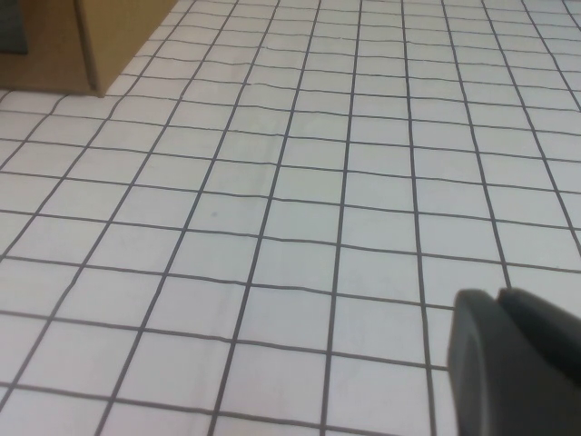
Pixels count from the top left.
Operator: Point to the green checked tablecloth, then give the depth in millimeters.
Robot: Can't see any green checked tablecloth.
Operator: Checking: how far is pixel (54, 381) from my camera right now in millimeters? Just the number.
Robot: 243
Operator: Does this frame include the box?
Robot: Yes.
